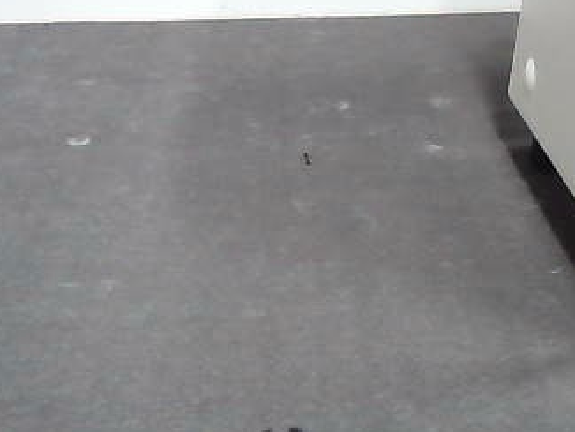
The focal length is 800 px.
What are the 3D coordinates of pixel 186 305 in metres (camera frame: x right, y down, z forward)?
(-0.045, 0.040, 0.354)

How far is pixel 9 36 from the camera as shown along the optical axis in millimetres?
692

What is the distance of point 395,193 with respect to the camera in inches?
17.40

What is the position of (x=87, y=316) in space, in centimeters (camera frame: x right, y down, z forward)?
(-8.8, 4.4, 34.8)

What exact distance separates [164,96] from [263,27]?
0.546 ft

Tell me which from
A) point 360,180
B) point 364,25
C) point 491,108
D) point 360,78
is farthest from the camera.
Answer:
point 364,25

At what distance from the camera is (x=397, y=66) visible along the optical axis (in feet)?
2.017

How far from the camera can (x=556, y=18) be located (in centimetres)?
39.5

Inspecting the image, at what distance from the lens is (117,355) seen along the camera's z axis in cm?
32.5

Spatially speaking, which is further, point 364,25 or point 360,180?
point 364,25

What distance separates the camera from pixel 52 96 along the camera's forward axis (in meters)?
0.572

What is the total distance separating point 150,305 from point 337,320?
3.28 inches

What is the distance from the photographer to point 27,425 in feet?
0.955

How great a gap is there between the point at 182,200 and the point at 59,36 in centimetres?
32.4

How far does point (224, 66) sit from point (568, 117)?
0.309m

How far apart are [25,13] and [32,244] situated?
0.384 m

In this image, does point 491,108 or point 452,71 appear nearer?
point 491,108

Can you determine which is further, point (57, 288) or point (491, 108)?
point (491, 108)

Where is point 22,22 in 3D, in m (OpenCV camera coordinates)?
(-0.236, -0.172, 0.724)

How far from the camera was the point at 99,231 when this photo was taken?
41.0cm

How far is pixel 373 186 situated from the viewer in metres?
0.451

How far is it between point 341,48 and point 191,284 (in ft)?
1.120

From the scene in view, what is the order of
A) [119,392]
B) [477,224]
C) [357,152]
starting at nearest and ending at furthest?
1. [119,392]
2. [477,224]
3. [357,152]
